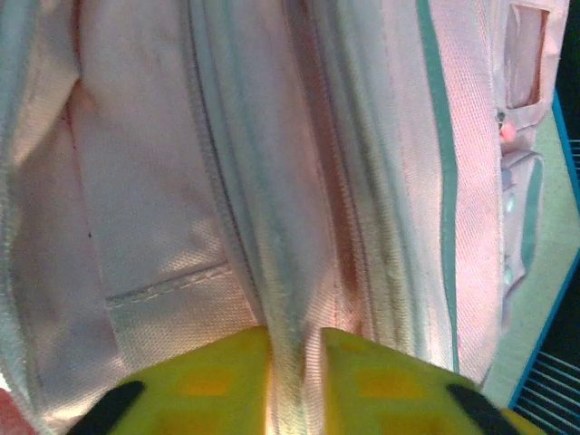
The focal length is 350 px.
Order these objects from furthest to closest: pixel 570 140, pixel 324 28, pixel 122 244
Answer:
pixel 570 140 → pixel 122 244 → pixel 324 28

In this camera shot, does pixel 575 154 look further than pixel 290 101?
Yes

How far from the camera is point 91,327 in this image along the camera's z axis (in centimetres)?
10.1

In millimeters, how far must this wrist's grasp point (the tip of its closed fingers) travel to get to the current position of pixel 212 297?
26

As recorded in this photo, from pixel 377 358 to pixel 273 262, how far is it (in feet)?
0.103

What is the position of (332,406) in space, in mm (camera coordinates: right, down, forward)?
(8, 35, 64)

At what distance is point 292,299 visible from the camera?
86 millimetres

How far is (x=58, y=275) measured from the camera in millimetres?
103

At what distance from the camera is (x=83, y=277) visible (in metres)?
0.103

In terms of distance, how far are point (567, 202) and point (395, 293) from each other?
0.637 metres

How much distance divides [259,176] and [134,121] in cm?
4.3

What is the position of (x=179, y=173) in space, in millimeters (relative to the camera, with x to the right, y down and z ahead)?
(-30, -12, 96)

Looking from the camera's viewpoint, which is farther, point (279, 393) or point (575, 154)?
point (575, 154)

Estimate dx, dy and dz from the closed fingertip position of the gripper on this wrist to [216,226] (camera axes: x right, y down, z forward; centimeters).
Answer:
(-2.1, -3.2, 0.3)

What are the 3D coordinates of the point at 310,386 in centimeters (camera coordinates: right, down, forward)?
(0.5, 4.3, 8.9)

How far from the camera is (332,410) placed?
6.4 cm

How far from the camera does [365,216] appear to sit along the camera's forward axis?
8.8 cm

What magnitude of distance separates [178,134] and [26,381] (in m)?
0.080

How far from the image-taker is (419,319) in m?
0.094

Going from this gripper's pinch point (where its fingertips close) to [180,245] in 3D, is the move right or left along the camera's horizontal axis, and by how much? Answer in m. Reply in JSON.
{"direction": "left", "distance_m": 0.032}

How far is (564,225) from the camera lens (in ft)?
1.905

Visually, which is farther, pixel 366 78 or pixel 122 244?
pixel 122 244

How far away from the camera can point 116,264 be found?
100 mm

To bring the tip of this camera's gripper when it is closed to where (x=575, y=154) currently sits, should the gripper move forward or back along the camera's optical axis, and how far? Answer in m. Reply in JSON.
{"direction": "forward", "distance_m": 0.447}

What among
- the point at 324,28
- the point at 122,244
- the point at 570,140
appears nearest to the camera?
the point at 324,28

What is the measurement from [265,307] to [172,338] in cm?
3.1

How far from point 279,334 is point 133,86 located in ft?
0.253
